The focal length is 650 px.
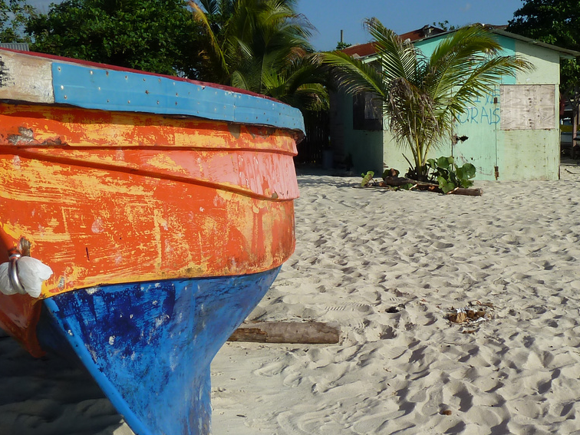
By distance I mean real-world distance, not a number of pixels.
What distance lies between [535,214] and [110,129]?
23.8 feet

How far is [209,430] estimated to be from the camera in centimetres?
277

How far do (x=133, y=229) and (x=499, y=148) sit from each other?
12.2m

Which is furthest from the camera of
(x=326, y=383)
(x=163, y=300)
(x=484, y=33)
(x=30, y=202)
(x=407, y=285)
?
(x=484, y=33)

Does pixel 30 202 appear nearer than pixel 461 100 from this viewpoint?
Yes

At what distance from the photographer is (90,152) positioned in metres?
2.11

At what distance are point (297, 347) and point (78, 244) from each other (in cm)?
235

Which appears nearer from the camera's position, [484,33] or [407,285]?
[407,285]

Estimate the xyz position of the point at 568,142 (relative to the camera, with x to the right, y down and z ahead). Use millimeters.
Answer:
(8415, -2265, 18671)

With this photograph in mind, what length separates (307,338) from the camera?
4.21 metres

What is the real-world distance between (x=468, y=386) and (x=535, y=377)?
1.29 ft

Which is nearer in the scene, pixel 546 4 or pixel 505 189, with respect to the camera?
pixel 505 189

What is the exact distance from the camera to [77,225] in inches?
83.0

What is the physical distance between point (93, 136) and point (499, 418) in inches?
90.1

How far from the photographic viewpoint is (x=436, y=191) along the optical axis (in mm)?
10871

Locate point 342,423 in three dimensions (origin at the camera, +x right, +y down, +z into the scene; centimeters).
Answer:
(27, 102, 324)

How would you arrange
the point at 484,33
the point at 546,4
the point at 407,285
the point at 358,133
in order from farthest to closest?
the point at 546,4, the point at 358,133, the point at 484,33, the point at 407,285

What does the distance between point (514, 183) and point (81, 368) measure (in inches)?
448

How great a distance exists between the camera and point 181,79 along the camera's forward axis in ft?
7.99

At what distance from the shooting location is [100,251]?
2.17 metres

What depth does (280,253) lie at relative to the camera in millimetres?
3253

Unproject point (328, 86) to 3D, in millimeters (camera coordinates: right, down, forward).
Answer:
(1006, -3338, 16391)

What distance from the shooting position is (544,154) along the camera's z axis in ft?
43.8
